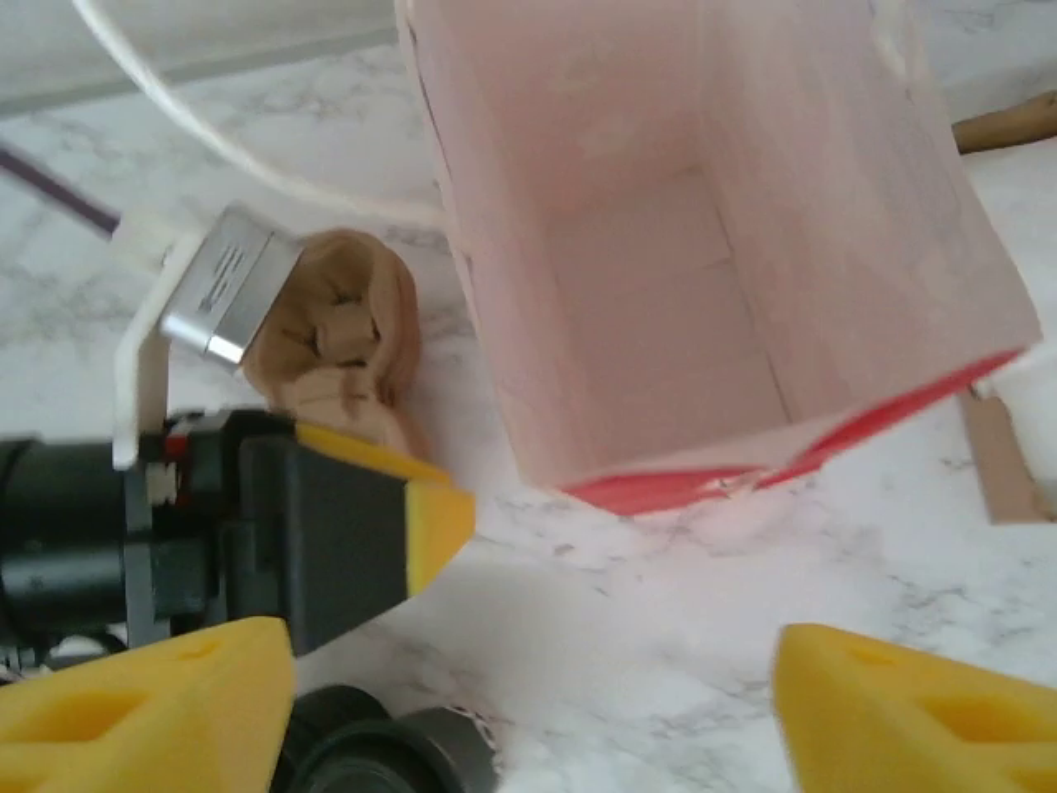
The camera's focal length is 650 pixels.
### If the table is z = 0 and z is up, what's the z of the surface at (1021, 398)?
It's 1.2 inches up.

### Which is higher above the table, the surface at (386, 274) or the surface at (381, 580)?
It's the surface at (381, 580).

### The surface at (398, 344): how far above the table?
Its height is 2.8 inches.

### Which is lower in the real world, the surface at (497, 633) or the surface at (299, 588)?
The surface at (497, 633) is lower.

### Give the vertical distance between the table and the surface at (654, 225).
Its height is 0.0 inches.

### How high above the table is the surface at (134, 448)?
Its height is 10.4 inches.

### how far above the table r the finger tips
The tips are 12.1 inches up.

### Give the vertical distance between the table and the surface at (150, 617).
Its height is 10.4 inches.

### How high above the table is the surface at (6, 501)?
It's 10.7 inches up.

